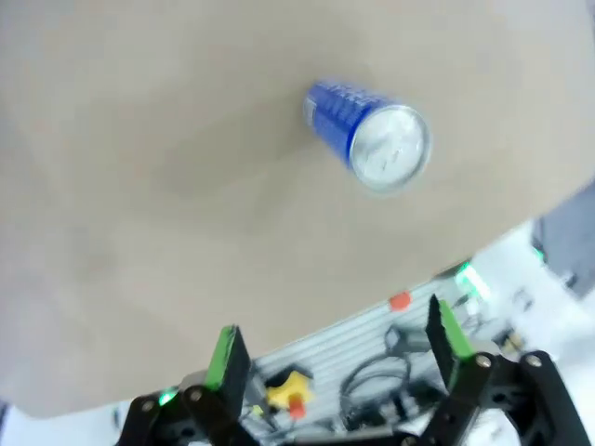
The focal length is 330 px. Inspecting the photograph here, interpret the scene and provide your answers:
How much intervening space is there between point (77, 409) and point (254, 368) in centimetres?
37.2

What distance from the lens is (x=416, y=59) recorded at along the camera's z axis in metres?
0.276

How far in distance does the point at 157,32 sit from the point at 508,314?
25.35 inches

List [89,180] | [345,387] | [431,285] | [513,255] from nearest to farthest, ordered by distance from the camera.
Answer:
1. [89,180]
2. [513,255]
3. [431,285]
4. [345,387]

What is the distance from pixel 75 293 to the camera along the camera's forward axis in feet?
1.105

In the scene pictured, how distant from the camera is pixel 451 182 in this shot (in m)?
0.358

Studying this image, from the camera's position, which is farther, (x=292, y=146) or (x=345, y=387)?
(x=345, y=387)

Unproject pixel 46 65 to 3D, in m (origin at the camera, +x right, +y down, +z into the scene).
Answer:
(-0.228, -0.155, 0.207)

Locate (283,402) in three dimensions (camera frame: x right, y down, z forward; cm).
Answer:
(-4.2, 34.9, 66.0)

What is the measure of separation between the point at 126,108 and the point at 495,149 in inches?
15.55

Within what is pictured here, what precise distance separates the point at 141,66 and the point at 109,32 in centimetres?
4.5

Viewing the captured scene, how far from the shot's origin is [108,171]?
0.276 m

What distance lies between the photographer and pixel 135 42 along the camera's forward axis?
222mm

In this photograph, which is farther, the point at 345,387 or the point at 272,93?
the point at 345,387

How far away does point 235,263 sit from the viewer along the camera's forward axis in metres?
0.359

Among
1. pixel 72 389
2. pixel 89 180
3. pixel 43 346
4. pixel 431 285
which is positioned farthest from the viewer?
pixel 431 285

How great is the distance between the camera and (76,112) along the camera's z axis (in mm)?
239

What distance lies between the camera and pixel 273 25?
24.1 centimetres

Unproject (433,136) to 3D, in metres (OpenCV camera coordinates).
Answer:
(0.137, -0.108, 0.323)

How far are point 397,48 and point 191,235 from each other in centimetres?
27.2

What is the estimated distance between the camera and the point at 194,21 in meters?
0.225

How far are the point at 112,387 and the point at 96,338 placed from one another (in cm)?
12.0
